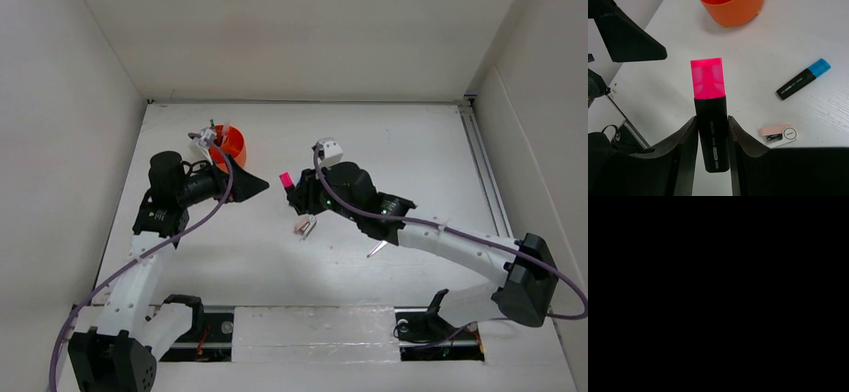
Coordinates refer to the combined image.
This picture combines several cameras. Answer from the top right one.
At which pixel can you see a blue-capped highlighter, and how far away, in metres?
[803,79], 0.307 metres

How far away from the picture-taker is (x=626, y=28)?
17.9cm

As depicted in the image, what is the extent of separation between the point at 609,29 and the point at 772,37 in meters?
0.317

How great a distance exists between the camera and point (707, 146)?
0.464 ft

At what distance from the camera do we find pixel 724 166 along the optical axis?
0.148 metres

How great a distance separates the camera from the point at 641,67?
527mm

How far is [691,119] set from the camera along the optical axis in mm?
135

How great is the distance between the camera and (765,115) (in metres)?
0.334

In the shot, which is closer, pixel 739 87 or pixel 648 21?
pixel 739 87

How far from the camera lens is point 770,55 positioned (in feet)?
1.180

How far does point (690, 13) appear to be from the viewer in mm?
494

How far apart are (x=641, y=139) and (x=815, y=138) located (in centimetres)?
43.4

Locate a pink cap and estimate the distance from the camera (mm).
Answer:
[708,79], 129 mm

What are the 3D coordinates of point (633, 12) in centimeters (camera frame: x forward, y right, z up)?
(54.6, -29.6, 29.7)

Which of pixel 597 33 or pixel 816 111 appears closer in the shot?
pixel 816 111

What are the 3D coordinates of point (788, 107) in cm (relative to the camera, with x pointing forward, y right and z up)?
(32.1, 13.7, -1.6)

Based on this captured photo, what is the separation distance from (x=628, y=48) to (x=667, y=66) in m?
0.296

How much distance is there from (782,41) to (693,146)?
1.109 ft

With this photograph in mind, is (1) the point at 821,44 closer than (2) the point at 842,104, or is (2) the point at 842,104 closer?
(2) the point at 842,104
